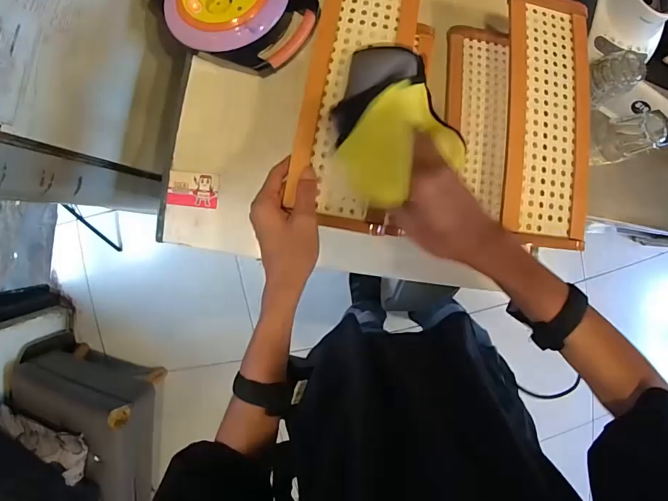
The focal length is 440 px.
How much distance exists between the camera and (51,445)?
0.967 m

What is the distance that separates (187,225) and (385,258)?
0.295 m

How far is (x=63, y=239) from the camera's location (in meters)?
1.490

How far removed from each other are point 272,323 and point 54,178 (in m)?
0.329

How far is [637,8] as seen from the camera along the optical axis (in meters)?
0.510

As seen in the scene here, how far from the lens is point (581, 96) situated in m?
0.435

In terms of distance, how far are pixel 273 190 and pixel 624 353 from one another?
371 mm

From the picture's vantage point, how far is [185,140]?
605mm

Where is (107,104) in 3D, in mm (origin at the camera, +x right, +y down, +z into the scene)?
(-329, -205, 554)

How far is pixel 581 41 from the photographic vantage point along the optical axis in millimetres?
430

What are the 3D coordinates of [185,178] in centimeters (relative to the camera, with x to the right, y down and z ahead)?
(-21.7, -10.3, 61.3)

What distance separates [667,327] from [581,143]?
164.8 centimetres

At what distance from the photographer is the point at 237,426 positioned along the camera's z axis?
15.70 inches

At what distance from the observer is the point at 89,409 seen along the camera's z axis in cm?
107.7

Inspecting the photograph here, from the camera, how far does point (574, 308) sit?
0.354 meters

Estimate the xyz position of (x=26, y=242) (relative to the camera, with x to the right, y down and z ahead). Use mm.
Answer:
(-1259, -9, 1496)

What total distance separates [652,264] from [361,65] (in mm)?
1691

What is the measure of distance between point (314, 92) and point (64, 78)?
0.303m
